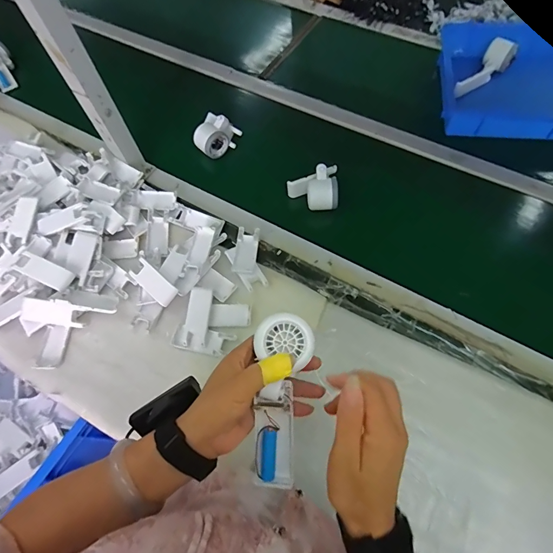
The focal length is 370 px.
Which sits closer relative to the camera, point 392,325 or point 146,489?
point 146,489

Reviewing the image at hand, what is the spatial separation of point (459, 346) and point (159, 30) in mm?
1538

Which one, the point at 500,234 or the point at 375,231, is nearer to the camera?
the point at 500,234

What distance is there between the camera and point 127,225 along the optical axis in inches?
27.62

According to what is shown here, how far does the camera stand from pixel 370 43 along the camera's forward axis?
0.970 metres

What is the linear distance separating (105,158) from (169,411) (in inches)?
23.37

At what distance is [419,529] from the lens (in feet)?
1.580

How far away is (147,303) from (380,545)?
19.30 inches

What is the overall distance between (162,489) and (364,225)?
69.1 cm

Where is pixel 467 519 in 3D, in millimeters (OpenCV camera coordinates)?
(250, 317, 484)

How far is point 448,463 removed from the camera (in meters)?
0.515

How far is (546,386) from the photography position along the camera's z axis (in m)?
0.554

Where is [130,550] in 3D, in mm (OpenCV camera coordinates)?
(-99, 185, 249)

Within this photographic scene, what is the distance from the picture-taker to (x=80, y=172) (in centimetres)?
74.5

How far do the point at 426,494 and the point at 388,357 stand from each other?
18.7 cm

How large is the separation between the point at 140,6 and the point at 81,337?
1342 mm

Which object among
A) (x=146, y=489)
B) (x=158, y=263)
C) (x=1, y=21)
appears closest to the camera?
(x=146, y=489)

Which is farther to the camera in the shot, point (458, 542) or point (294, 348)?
point (458, 542)

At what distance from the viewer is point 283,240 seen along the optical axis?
0.688m

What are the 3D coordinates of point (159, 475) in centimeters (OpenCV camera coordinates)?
(-10.4, 17.8, 33.1)

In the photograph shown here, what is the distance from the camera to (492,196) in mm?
753

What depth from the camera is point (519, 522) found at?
49.0cm

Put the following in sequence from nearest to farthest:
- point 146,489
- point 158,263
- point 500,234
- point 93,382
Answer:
point 146,489, point 93,382, point 158,263, point 500,234
